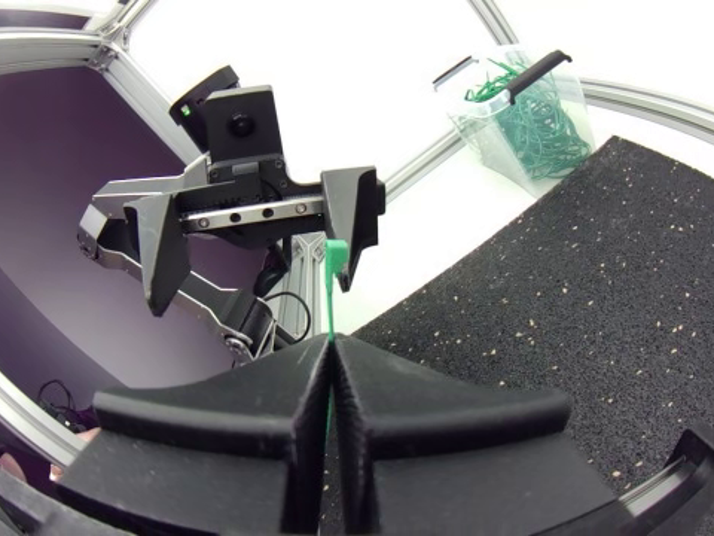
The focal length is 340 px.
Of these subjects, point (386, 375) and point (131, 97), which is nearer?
point (386, 375)

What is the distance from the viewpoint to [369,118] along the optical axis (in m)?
0.718

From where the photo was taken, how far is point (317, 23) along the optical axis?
59.0cm

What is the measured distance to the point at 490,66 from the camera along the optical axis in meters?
0.537

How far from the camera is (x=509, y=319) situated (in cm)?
34.1

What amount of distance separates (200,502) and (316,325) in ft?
1.905

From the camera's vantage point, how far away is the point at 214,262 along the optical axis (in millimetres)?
2024

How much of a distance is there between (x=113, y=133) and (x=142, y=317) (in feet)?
4.077

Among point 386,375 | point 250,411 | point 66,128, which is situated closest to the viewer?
point 250,411

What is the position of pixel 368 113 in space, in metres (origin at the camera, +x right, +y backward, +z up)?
(0.029, -0.712, 0.348)

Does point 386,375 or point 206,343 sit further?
point 206,343

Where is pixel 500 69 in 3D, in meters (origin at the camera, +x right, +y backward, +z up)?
(0.278, -0.518, 0.369)

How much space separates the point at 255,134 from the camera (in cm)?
19.2

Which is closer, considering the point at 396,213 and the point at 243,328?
the point at 243,328

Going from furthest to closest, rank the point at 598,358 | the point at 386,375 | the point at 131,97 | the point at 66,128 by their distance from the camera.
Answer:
the point at 66,128, the point at 131,97, the point at 598,358, the point at 386,375

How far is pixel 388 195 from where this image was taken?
2.539 ft

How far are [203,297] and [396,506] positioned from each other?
1.550ft

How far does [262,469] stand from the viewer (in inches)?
1.40

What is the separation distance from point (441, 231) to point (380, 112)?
0.341 m

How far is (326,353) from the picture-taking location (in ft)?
0.296

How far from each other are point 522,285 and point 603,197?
0.164m

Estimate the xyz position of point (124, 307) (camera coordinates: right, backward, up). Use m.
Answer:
(-1.072, -1.295, -0.198)

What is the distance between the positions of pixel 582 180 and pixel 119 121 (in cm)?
246.6
